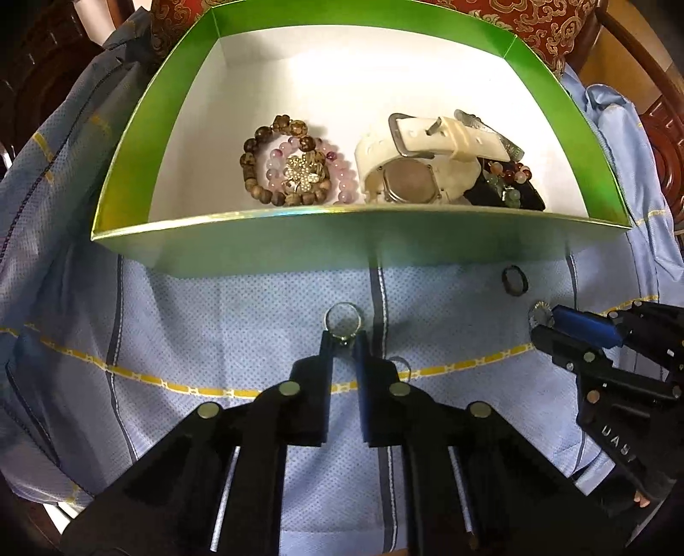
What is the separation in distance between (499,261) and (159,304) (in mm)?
211

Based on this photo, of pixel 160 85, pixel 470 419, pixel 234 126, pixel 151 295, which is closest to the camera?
pixel 470 419

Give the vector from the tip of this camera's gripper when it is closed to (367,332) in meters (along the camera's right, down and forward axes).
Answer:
(0.014, -0.003, 0.004)

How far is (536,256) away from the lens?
141 millimetres

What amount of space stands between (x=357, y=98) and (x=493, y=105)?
0.139 meters

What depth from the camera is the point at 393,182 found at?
136 millimetres

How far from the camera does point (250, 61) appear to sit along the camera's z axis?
17.4cm

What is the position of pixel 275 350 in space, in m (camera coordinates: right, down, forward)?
(-0.034, 0.040, 0.128)

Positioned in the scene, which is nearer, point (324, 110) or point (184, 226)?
point (184, 226)

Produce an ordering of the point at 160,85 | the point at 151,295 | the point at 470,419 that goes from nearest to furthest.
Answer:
the point at 470,419, the point at 160,85, the point at 151,295

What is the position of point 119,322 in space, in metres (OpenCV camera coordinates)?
(-0.140, 0.032, 0.120)

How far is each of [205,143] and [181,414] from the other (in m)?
0.175

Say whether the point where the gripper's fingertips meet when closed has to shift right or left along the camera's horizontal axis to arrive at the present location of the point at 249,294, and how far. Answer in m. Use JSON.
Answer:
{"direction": "left", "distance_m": 0.049}

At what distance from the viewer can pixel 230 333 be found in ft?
0.421

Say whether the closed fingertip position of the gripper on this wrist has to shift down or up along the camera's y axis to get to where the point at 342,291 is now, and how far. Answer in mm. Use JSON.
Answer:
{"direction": "up", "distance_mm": 24}

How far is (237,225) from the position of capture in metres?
0.072

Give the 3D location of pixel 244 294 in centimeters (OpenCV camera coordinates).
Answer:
(-5.2, 1.2, 13.4)

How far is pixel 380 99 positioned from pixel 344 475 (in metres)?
0.255

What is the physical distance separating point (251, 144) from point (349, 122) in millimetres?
70

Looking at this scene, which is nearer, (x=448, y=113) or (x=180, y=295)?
(x=180, y=295)

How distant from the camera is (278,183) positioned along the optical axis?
0.480 ft

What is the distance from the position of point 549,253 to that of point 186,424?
20.6cm

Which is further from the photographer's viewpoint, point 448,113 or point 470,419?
point 448,113

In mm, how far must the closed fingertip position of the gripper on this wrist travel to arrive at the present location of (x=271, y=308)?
40

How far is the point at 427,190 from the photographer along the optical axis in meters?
0.136

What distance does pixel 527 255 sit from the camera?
0.137 metres

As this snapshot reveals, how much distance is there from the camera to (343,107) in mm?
168
